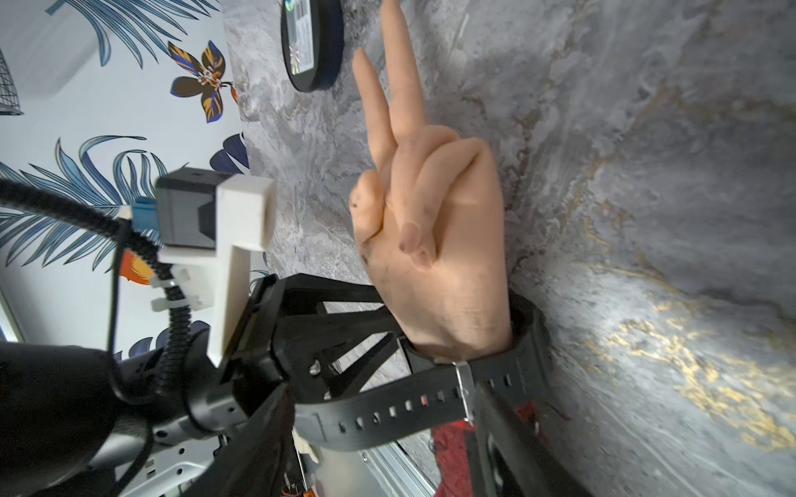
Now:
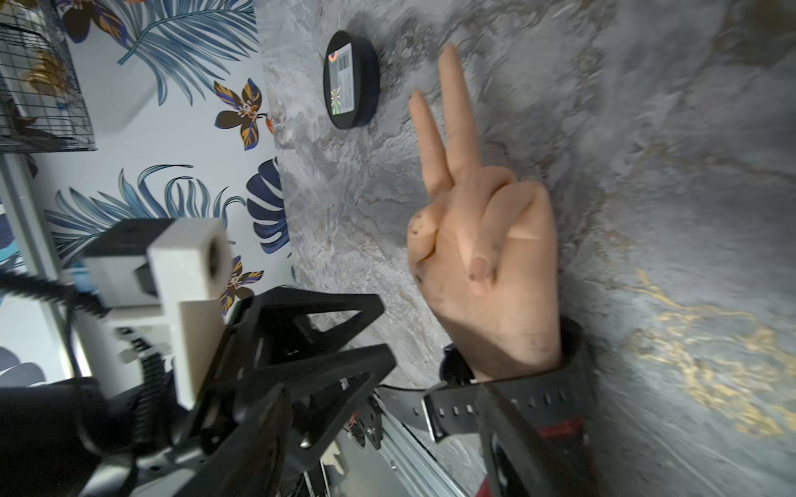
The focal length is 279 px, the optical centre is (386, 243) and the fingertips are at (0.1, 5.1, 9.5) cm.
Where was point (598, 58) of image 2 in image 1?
out of view
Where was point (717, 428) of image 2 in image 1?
[717, 437]
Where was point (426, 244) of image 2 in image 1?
[371, 220]
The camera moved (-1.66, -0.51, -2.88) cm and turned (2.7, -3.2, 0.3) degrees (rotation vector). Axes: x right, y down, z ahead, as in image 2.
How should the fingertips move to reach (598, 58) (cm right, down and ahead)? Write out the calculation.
In image 1: out of view, so can't triangulate
Depth: about 12.9 cm
Right of the camera: about 9.9 cm
Down from the camera: about -8.0 cm
Offset = (right, down, depth) - fingertips = (9.9, -8.0, 12.9) - (0.1, 5.1, 9.5) = (9.8, -13.1, 3.4) cm
Is that point where the fingertips would close? no
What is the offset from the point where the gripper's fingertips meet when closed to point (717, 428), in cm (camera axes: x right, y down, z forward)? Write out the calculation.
In image 1: (717, 437)
Lens distortion: small
Without the rotation = (717, 437) rotated by (-2.7, 3.2, -0.3) degrees = (772, 471)
Parallax in x = 772 - 717 = 55 px
Pixels from centre = 772 - 386 = 386 px
Depth = (focal length * move right - pixels from centre * move ahead) / parallax = (279 * (-1.66) - 386 * (-2.88)) / 55 = (-463.14 - (-1111.68)) / 55 = 648.54 / 55 = 11.8 cm
Right of the camera: about 14.1 cm
Down from the camera: about 7.3 cm
Offset = (right, down, depth) - fingertips = (14.1, 7.3, 11.8) - (0.1, 5.1, 9.5) = (14.0, 2.2, 2.3) cm
Is that point where the fingertips would close? no
